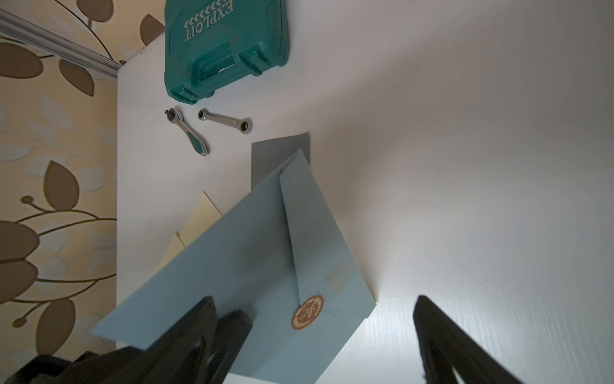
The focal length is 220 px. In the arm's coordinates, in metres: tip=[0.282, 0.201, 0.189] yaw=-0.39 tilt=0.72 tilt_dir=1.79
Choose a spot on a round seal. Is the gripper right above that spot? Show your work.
Round seal: at (308, 312)
Spot straight below the gripper: (381, 250)
Gap right in the image ≈ -0.041 m
Gap up in the image ≈ -0.034 m
Image right, in the arm's axes = (cos(yaw), sin(yaw)) = (cos(-0.39), sin(-0.39)) = (0.925, -0.380)
Image up, in the arm's axes = (-sin(yaw), cos(yaw)) = (0.380, 0.925)
Move = gap right · image right + gap up · image up = -0.041 · (0.925, -0.380) + (-0.034) · (0.380, 0.925) = (-0.051, -0.016) m
Goal = tip + move = (0.282, 0.201) + (-0.051, -0.016) = (0.231, 0.185) m
Length of the move = √((-0.051)² + (-0.016)²) = 0.053 m
Lined up (within 0.02 m)? 0.053 ≥ 0.02, so no
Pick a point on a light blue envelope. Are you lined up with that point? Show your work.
Light blue envelope: at (271, 256)
Spot straight below the gripper: (381, 250)
Gap right in the image ≈ -0.037 m
Gap up in the image ≈ 0.016 m (measured parallel to the ground, though from here the point appears below the landing spot)
Image right, in the arm's axes = (cos(yaw), sin(yaw)) = (cos(-0.39), sin(-0.39)) = (0.925, -0.380)
Image up, in the arm's axes = (-sin(yaw), cos(yaw)) = (0.380, 0.925)
Move = gap right · image right + gap up · image up = -0.037 · (0.925, -0.380) + 0.016 · (0.380, 0.925) = (-0.028, 0.029) m
Goal = tip + move = (0.282, 0.201) + (-0.028, 0.029) = (0.254, 0.230) m
Length of the move = √((-0.028)² + 0.029²) = 0.040 m
Lined up (within 0.02 m)? 0.040 ≥ 0.02, so no
